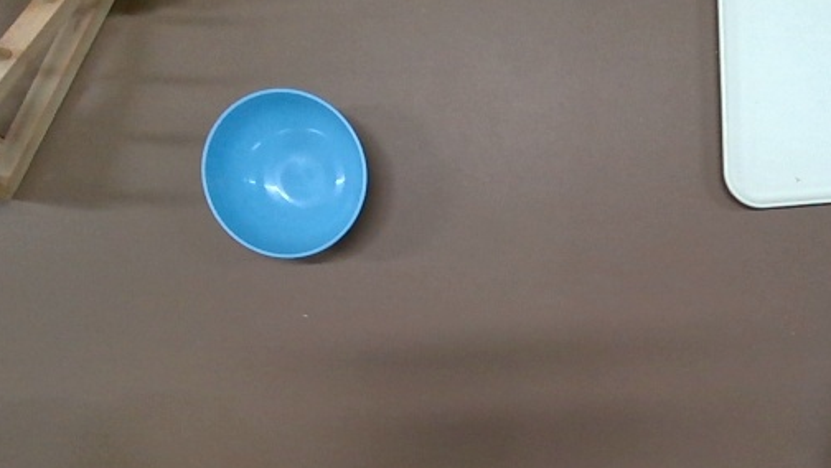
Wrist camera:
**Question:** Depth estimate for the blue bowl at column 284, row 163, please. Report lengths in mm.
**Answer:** 552 millimeters

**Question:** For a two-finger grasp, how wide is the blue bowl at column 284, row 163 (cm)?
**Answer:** 13.2 centimeters

